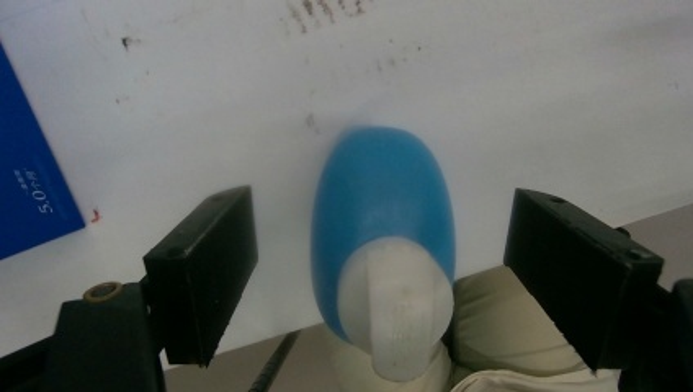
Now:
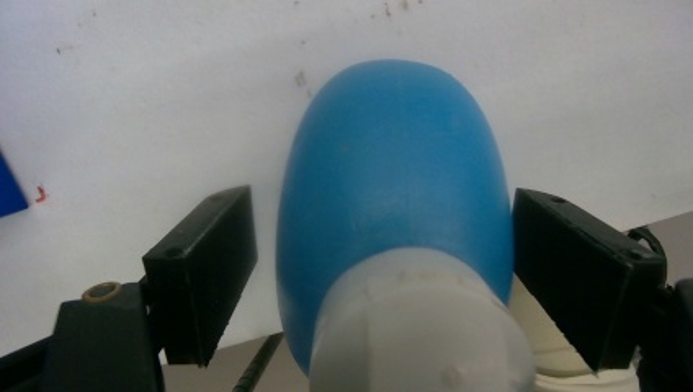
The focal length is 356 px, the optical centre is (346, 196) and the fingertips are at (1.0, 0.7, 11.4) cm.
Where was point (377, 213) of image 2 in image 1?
[371, 219]
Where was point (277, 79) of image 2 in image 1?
[290, 120]
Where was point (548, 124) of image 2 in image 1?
[510, 152]
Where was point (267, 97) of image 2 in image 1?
[283, 134]
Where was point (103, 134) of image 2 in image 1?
[149, 166]
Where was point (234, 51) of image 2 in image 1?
[257, 99]
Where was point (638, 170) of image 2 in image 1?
[587, 189]
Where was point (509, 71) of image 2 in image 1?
[477, 110]
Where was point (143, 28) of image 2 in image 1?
[185, 82]
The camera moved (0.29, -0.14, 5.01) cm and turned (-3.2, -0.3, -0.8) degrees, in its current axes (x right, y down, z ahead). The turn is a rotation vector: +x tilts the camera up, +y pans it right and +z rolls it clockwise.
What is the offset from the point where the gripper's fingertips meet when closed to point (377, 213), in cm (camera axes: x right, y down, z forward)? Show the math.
Match in image 1: (371, 219)
Lens distortion: small, but the shift is too small to rely on once the turn is undone
Estimated depth ≈ 8.8 cm
Right of the camera = (x - centre x) × depth / focal length = (377 - 346) × 8.8 / 356 = 0.8 cm
Down from the camera = (y - centre y) × depth / focal length = (213 - 196) × 8.8 / 356 = 0.4 cm
From the fingertips = (right, down, depth) - fingertips = (0.8, 0.4, 8.8) - (1.0, 0.7, 11.4) = (-0.2, -0.3, -2.6) cm
Between the fingers? maybe
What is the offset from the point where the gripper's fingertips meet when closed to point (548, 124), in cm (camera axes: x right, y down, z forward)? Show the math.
Match in image 1: (510, 152)
Lens distortion: small
Corrected for the turn = (510, 152) rotated by (3.2, 0.3, 0.8) degrees = (514, 134)
Disparity in x = 514 - 548 = -34 px
Pixels from centre = 514 - 346 = 168 px
Depth = (focal length × move right - pixels from centre × move ahead) / disparity = (356 × 0.29 - 168 × 5.01) / (-34) = (103.24 - 841.68) / (-34) = -738.44 / (-34) = 21.7 cm
Right of the camera = (x - centre x) × depth / focal length = (548 - 346) × 21.7 / 356 = 12.3 cm
Down from the camera = (y - centre y) × depth / focal length = (124 - 196) × 21.7 / 356 = -4.4 cm
From the fingertips = (right, down, depth) - fingertips = (12.3, -4.4, 21.7) - (1.0, 0.7, 11.4) = (11.3, -5.1, 10.3) cm
Between the fingers? no
